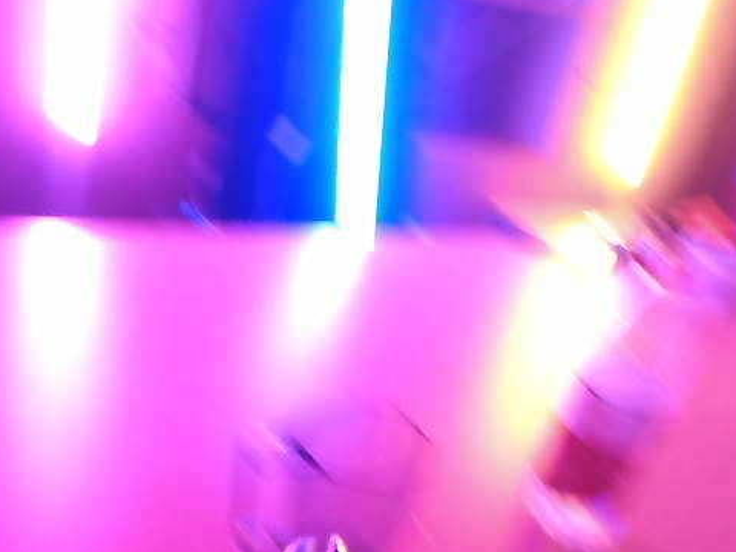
Comparing how far the surface at (359, 3) and the surface at (190, 364) are from the camera, the nearer is the surface at (190, 364).
Between the surface at (218, 120) and the surface at (270, 267), the more distant from the lens is the surface at (218, 120).
Between the surface at (621, 517) and the surface at (244, 20), the object deeper in the scene is the surface at (244, 20).
From where the picture was taken, the surface at (261, 9) is about 1.34 metres away.
